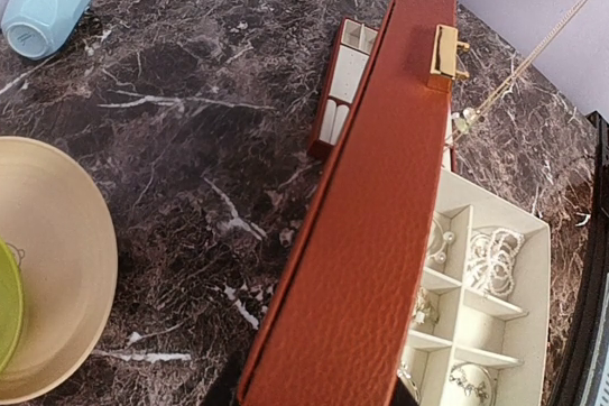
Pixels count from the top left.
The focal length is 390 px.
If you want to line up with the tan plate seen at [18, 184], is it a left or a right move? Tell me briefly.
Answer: Left, that's it.
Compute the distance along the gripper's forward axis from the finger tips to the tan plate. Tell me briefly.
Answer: About 155 millimetres, forward only.
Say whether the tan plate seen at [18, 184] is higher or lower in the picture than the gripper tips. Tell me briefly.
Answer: The tan plate seen at [18, 184] is higher in the picture.
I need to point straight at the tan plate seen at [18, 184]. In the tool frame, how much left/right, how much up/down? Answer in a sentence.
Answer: Move the gripper 224 millimetres to the left and 31 millimetres down.
